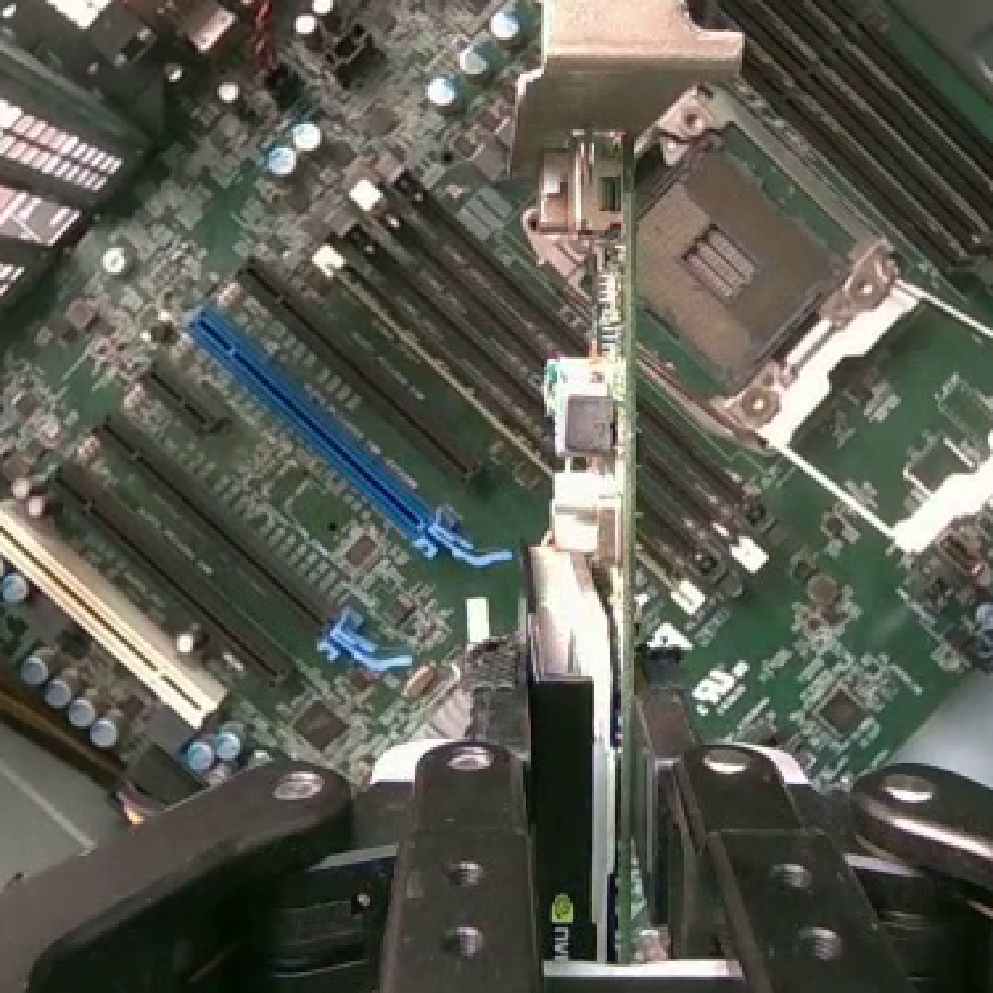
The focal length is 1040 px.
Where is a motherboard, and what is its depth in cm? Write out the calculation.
Pixel: (236, 476)
Opposite edges: (190, 766), (887, 4)
Apparent span = √((887 - 190)² + (766 - 4)²) = 1033 px
Real span ≈ 30.6 cm
Distance = focal length × real span / apparent span = 1040 × 30.6 / 1033 = 30.8 cm
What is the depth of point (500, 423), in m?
0.279
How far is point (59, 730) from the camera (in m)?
0.301
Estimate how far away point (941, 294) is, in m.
0.311
